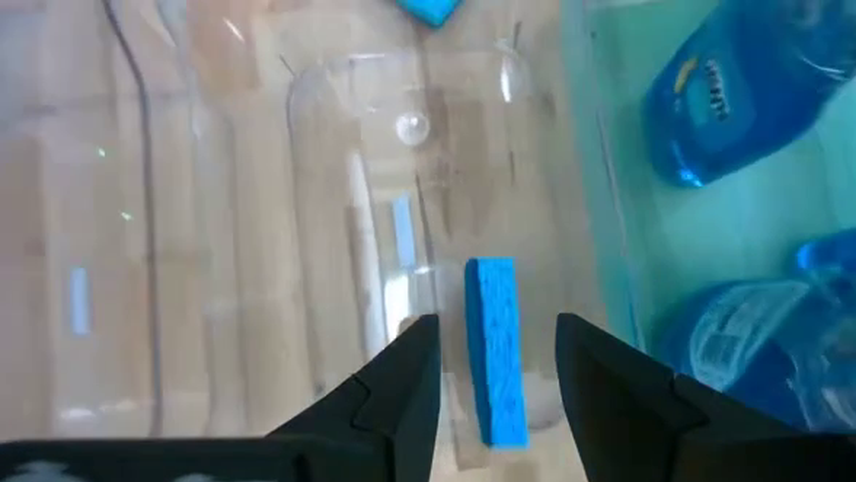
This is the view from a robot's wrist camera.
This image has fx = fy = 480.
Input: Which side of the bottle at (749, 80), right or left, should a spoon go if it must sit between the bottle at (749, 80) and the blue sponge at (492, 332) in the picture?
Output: Left.
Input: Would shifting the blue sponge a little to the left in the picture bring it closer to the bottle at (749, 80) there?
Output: No.
